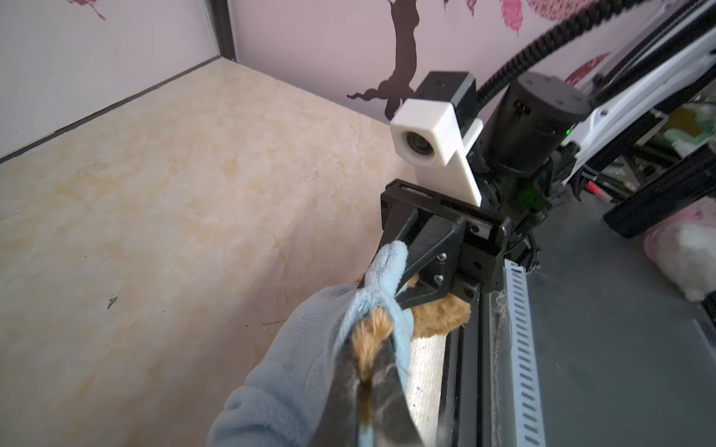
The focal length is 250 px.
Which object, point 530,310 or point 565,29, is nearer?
point 565,29

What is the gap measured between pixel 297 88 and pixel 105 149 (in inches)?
16.46

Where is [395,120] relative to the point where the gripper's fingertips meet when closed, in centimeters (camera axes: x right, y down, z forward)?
(2.0, -9.9, 4.6)

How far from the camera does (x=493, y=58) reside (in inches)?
21.80

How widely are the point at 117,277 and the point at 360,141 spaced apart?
473mm

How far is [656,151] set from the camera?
33.46 inches

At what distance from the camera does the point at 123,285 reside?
31.1 centimetres

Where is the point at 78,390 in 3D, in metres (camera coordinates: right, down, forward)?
(-0.281, 0.166, 0.249)

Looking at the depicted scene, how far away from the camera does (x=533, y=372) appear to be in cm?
34.8

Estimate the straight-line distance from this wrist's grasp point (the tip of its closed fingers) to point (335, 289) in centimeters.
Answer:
5.8

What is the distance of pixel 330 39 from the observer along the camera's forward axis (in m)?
0.639

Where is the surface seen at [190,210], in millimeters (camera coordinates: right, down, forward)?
(-269, -3, 391)

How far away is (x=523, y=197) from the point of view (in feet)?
0.865

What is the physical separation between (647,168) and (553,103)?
1.039 meters

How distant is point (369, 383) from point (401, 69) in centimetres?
68.5

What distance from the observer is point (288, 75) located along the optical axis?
2.422 feet

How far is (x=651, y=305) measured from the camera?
0.464 m

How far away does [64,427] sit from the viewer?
23.3 cm

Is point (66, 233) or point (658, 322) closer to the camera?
point (66, 233)

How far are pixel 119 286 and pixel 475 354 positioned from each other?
47.2 centimetres

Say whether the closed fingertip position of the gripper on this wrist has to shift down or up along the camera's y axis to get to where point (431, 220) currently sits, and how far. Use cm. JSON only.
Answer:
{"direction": "up", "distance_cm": 4.6}

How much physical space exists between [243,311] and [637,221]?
796 millimetres

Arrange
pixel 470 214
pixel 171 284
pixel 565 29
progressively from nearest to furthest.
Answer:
pixel 565 29 < pixel 470 214 < pixel 171 284

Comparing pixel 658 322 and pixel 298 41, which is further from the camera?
pixel 298 41

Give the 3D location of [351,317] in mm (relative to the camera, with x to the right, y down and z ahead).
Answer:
(-4, 36, 92)

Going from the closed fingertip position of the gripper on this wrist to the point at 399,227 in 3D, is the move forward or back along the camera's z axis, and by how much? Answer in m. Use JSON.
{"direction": "forward", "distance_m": 0.086}

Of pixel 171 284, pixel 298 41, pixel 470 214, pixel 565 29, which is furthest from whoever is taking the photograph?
pixel 298 41
